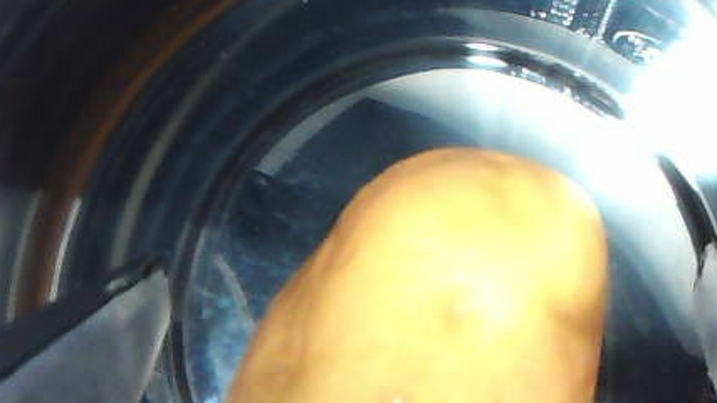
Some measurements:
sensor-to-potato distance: 113 mm.
